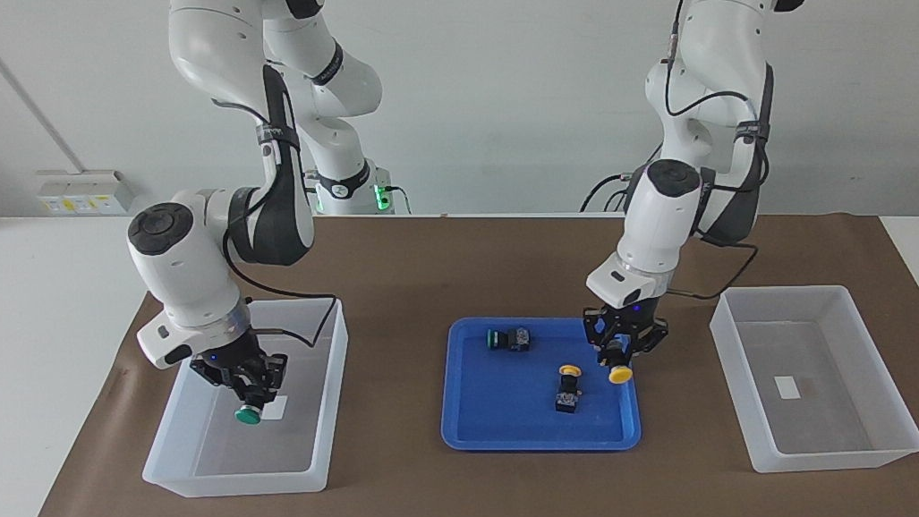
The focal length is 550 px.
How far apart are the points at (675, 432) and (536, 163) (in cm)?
124.5
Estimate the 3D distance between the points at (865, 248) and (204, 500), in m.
1.377
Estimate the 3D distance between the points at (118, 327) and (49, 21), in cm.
101.4
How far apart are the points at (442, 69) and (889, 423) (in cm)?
142.4
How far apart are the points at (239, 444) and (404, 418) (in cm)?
27.1
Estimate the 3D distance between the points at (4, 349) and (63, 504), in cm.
36.8
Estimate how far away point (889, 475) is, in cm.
91.0
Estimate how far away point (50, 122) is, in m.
1.687
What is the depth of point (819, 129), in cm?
184.3
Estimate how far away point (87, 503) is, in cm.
85.0
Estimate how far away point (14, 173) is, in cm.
182.2
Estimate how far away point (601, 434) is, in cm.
94.0
